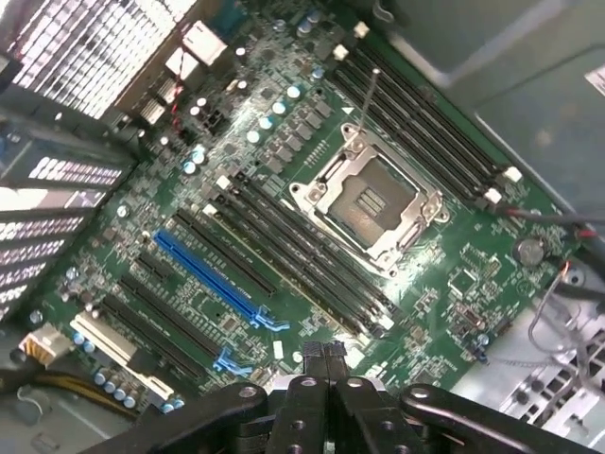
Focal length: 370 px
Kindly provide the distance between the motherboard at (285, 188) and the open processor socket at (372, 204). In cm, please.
Roughly 6.4 cm.

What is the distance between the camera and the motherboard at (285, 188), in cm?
Roughly 26.7 cm.

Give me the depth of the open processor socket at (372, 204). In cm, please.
Roughly 26.9 cm.

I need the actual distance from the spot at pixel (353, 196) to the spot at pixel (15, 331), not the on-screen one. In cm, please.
Roughly 26.1 cm.

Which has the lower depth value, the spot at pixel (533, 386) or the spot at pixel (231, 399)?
The spot at pixel (231, 399).

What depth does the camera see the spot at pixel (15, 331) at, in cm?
Roughly 26.5 cm.

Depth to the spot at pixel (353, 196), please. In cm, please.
Roughly 26.6 cm.

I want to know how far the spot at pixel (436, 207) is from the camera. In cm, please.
Roughly 26.8 cm.

